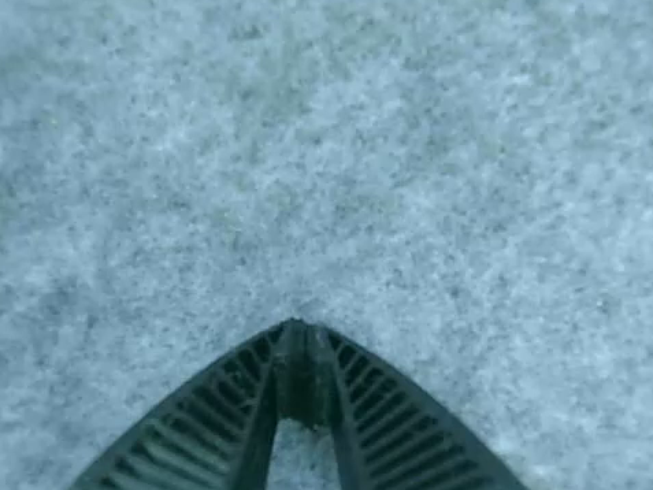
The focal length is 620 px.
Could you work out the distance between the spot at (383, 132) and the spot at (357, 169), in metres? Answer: 0.008m
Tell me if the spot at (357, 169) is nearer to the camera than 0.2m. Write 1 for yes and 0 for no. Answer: 1
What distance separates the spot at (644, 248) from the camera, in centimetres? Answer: 10.9cm
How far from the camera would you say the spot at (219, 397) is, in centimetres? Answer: 9.9cm
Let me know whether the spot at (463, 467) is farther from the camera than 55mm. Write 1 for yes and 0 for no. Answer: 1
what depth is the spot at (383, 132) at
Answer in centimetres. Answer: 11.3cm
